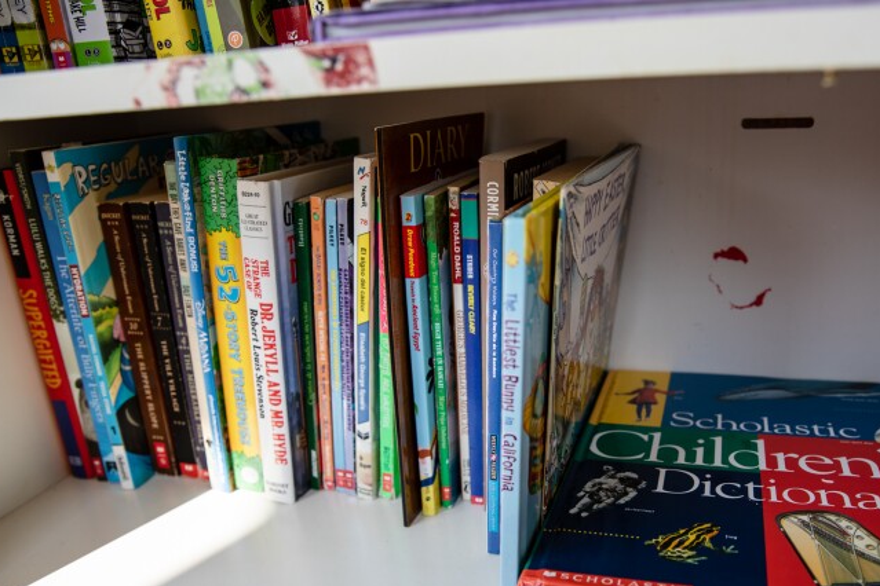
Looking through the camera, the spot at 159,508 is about 62.0 centimeters away.
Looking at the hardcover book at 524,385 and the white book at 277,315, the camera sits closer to the hardcover book.
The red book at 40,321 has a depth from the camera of 61.6 centimeters.
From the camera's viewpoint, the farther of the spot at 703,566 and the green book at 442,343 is the green book at 442,343.
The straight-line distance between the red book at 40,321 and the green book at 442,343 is 27.1 centimeters.
